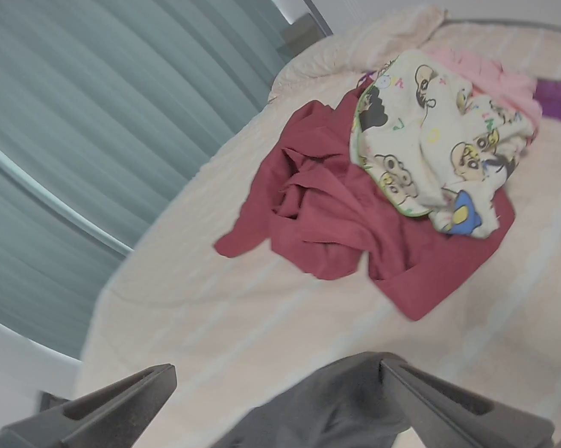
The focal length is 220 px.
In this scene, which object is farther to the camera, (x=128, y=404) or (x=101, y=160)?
(x=101, y=160)

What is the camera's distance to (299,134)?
1.011ft

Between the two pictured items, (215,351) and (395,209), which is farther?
(215,351)

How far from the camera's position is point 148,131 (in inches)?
44.78

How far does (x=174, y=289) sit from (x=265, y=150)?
43.0 centimetres

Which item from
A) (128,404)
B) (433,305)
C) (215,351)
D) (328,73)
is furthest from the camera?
(328,73)

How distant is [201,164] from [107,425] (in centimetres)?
145.3

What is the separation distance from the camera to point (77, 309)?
132.9cm

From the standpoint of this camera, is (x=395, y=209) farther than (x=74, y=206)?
No

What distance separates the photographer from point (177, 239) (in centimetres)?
63.6

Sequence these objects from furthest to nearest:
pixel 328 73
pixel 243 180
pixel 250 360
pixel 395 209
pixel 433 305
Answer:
pixel 328 73, pixel 243 180, pixel 250 360, pixel 395 209, pixel 433 305

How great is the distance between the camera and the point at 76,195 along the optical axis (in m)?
1.072

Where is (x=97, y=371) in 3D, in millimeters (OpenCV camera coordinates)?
(-627, 482, 499)

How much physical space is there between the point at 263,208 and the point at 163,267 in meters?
0.437

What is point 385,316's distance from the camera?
6.84 inches

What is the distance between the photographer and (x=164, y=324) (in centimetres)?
39.1

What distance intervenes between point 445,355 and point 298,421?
122 millimetres

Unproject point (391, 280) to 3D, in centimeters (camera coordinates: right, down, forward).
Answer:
(8.4, 4.0, 15.3)

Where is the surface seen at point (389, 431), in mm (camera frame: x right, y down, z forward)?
(77, 136, 100)

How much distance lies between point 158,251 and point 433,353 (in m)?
0.800

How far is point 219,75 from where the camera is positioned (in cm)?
117.3

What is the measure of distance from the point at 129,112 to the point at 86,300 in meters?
1.468

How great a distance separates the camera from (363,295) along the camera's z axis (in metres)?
0.199
